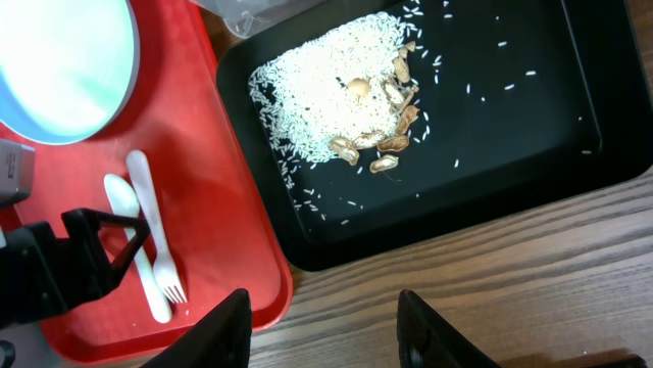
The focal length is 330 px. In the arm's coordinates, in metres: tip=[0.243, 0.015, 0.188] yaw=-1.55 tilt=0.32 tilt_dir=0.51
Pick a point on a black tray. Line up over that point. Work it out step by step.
Black tray: at (520, 141)
Spot straight below the gripper: (358, 190)
Offset right in the picture ≈ 0.125 m
Offset up in the picture ≈ 0.043 m
Picture right, in the arm's axes = (cos(yaw), sin(yaw)) = (cos(-1.55), sin(-1.55)) = (0.021, -1.000)
Picture up, in the arm's axes = (-sin(yaw), cos(yaw)) = (1.000, 0.021)
Move = offset right × picture right + offset up × picture up = 0.125 × (0.021, -1.000) + 0.043 × (1.000, 0.021) = (0.046, -0.124) m
Target = tip + move = (0.243, 0.015) + (0.046, -0.124) = (0.289, -0.109) m
Length of the move = √(0.046² + (-0.124)²) = 0.132 m
Lined up before the move (within 0.02 m)? 0.132 ≥ 0.02, so no
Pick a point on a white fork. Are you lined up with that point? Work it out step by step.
White fork: at (166, 276)
Spot straight below the gripper: (358, 190)
Offset right in the picture ≈ -0.188 m
Offset up in the picture ≈ -0.093 m
Picture right, in the arm's axes = (cos(yaw), sin(yaw)) = (cos(-1.55), sin(-1.55)) = (0.021, -1.000)
Picture up, in the arm's axes = (-sin(yaw), cos(yaw)) = (1.000, 0.021)
Move = offset right × picture right + offset up × picture up = -0.188 × (0.021, -1.000) + (-0.093) × (1.000, 0.021) = (-0.097, 0.186) m
Target = tip + move = (0.243, 0.015) + (-0.097, 0.186) = (0.146, 0.201) m
Length of the move = √((-0.097)² + 0.186²) = 0.210 m
Lined up (within 0.02 m)? 0.210 ≥ 0.02, so no
